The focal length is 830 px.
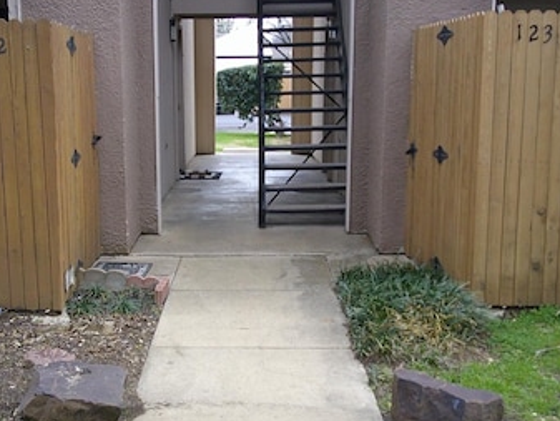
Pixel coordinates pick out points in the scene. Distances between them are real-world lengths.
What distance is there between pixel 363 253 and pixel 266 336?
2.47 m

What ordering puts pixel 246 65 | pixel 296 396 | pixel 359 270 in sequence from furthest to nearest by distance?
1. pixel 246 65
2. pixel 359 270
3. pixel 296 396

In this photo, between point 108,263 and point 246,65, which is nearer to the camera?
point 108,263

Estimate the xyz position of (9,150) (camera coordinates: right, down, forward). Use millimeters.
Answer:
(-2008, -444, 6077)

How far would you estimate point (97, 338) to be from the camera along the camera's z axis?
5.82 m

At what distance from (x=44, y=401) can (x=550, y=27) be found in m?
4.38

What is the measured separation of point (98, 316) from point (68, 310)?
0.88 feet

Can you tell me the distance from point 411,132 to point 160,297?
9.69ft

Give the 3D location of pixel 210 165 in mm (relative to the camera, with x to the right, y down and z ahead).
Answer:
(-1328, -849, 15731)

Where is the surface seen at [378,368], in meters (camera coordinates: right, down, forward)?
(0.63, 1.01, 5.38)

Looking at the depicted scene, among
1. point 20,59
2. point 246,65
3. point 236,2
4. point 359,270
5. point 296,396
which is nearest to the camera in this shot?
point 296,396

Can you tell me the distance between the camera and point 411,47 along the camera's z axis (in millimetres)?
7987

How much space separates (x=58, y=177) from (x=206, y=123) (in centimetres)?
1179

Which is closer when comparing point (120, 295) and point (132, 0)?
point (120, 295)

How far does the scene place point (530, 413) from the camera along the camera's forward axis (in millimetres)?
4694

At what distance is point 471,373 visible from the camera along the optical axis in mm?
5208

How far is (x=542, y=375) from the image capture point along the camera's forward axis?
522cm

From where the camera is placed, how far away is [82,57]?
7174 millimetres

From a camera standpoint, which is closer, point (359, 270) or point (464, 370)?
point (464, 370)

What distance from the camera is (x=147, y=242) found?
8.64 m

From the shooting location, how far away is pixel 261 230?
9.19m

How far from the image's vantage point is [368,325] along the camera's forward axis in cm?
587

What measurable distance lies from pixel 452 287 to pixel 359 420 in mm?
1892
